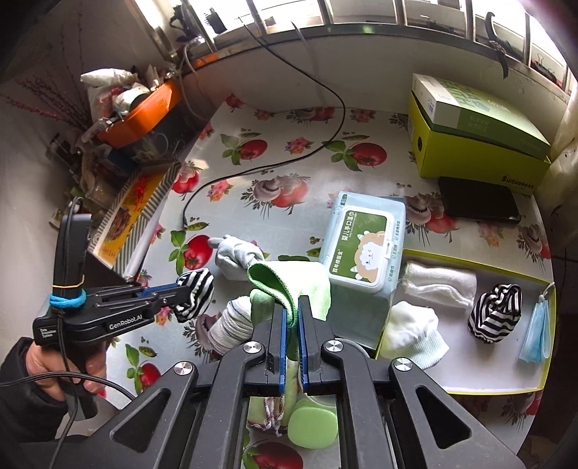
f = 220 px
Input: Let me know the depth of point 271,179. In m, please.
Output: 0.395 m.
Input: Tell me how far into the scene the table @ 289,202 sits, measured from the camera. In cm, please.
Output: 35.8 cm.
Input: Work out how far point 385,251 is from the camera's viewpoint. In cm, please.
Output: 21.2 cm.
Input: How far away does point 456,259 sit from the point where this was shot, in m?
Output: 0.211 m.
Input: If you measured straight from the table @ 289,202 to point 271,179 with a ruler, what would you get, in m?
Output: 0.071 m.
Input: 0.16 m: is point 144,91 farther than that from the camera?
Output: Yep.
